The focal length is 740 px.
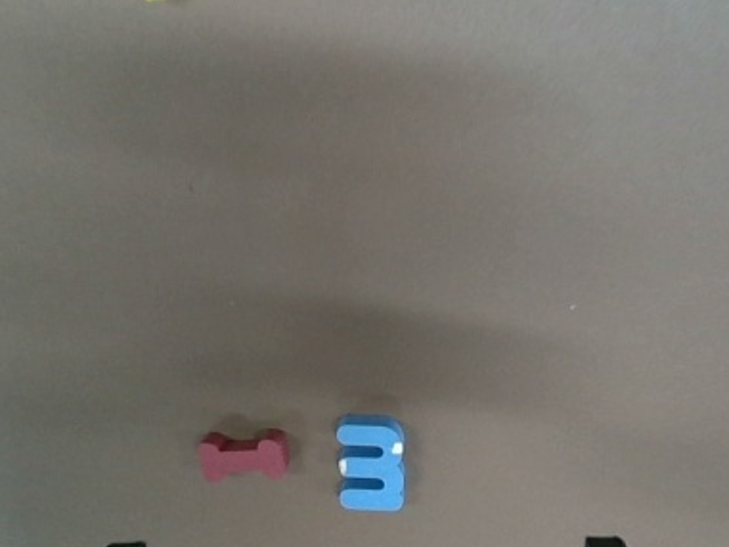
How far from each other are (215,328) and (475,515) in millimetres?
121

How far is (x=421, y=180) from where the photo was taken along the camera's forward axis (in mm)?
241

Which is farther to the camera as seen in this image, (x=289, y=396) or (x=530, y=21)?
(x=289, y=396)

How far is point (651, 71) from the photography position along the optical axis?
0.726 feet

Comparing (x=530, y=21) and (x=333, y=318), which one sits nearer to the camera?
(x=530, y=21)

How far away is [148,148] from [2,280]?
0.249 feet

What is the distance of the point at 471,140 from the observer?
235 millimetres

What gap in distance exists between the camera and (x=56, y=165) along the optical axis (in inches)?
10.09

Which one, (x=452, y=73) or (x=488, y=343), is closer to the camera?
(x=452, y=73)

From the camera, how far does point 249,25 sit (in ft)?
0.77

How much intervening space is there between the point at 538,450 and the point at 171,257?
148 mm

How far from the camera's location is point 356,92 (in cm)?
23.5

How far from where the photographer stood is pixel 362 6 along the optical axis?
227mm

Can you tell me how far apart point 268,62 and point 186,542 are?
0.19m

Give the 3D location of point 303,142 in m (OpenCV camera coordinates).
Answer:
(-0.019, -0.042, 0.243)

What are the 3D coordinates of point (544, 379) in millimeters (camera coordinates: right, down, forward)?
(64, 38, 258)

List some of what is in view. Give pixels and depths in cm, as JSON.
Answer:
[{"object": "red letter", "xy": [242, 454], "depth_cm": 27.4}]

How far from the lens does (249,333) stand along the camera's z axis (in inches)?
10.50
